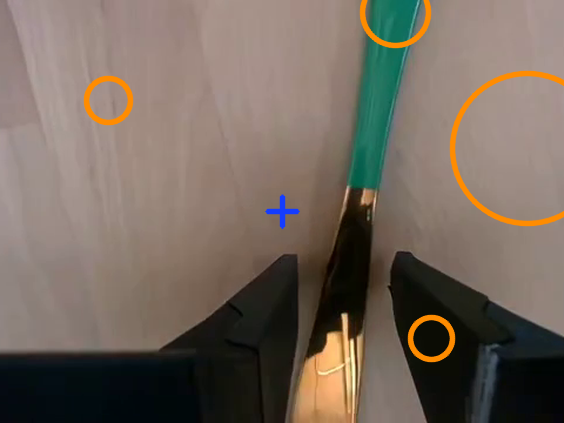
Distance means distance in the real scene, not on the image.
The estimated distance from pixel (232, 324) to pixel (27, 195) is 8.4 centimetres.
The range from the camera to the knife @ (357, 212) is 11.3 centimetres.
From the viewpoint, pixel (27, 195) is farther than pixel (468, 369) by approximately 5.1 centimetres.
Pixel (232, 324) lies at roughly 6.5 centimetres from the camera.
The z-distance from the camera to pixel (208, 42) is 11.3 centimetres.
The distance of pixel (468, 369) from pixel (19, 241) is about 12.0 centimetres.
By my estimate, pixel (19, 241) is 11.4 centimetres from the camera.
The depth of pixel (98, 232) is 11.4 centimetres.
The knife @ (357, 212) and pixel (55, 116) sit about 9.1 centimetres from each other.
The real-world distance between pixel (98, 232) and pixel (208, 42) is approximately 6.4 centimetres.
